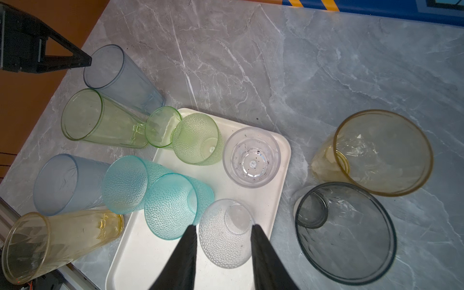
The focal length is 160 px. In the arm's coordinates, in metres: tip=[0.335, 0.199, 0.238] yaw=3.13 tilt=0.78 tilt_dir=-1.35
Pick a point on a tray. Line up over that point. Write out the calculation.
Tray: at (140, 250)
Going straight down, the gripper lands at: (251, 204)
Error right in the picture ≈ -0.224 m
Error up in the picture ≈ -0.085 m
Picture right, in the arm's axes = (cos(yaw), sin(yaw)) = (cos(3.13), sin(3.13)) = (-1.000, 0.012)
Picture up, in the arm's axes = (-sin(yaw), cos(yaw)) = (-0.012, -1.000)
Move = error right * picture right + error up * picture up = -0.224 * (-1.000, 0.012) + (-0.085) * (-0.012, -1.000) = (0.225, 0.082) m
Goal = tip + move = (0.335, 0.199) + (0.225, 0.082) = (0.560, 0.281) m
Length of the move = sqrt(0.225^2 + 0.082^2) = 0.239 m
Lined up before the move (within 0.02 m)? 0.239 >= 0.02, so no
